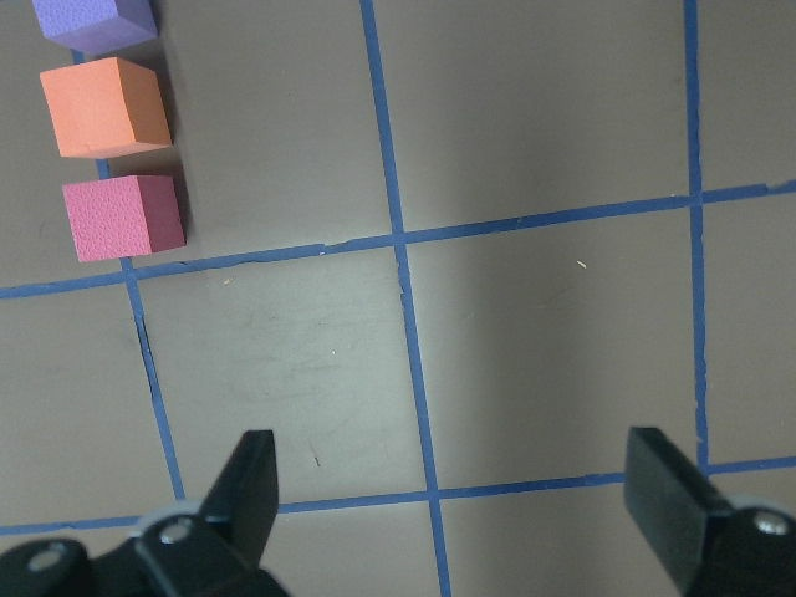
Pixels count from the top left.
Lining the jaws up with the orange block at pixel [106, 105] requires a translation of 24 centimetres left and 12 centimetres up.
The sideways correction needed to align the end effector with the purple block at pixel [87, 25] is 24 centimetres left.
For the fingertips to be even with the orange block at pixel [106, 105], the arm must advance 29 centimetres.
